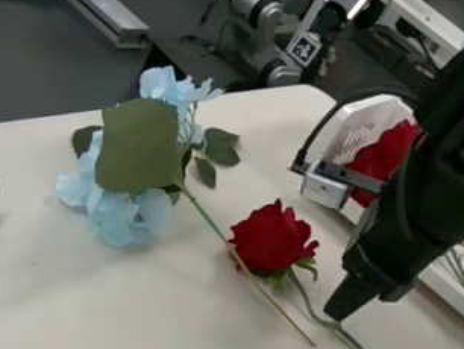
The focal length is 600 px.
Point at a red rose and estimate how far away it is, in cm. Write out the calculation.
Position in the image: (273, 237)
Edge pixels: (241, 257), (306, 224)
Size in the image = √((306 - 241)² + (257 - 224)²) = 73 px
Real size ≈ 7.2 cm
Depth = focal length · real size / size in the image = 600 · 7.2 / 73 = 59.2 cm
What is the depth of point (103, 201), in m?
0.495
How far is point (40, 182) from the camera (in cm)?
52.6
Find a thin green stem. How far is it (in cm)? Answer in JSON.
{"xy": [340, 333], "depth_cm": 60.8}
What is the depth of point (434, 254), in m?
0.502
